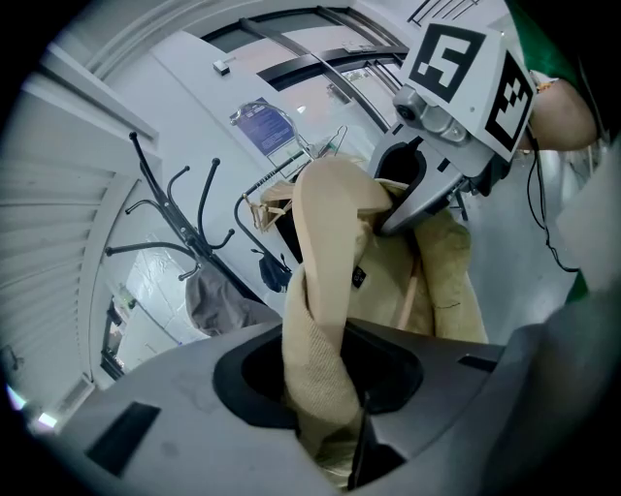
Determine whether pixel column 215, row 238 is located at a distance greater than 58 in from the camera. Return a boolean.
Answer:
false
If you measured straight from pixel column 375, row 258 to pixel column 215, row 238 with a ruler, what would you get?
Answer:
The real-world distance between pixel column 375, row 258 and pixel column 215, row 238 is approximately 42.0 in.
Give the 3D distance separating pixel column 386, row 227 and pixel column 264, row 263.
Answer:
A straight line from pixel column 386, row 227 to pixel column 264, row 263 would be 27.5 in long.
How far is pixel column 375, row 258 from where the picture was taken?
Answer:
In this image, the depth of pixel column 375, row 258 is roughly 5.9 in.
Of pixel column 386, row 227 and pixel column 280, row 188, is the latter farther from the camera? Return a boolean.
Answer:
true
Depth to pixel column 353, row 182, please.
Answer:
The camera sees pixel column 353, row 182 at a depth of 4.7 in.
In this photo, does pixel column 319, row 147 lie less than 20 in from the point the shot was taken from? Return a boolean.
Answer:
false
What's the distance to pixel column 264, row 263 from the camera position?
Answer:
The distance from the camera to pixel column 264, row 263 is 29.3 in.
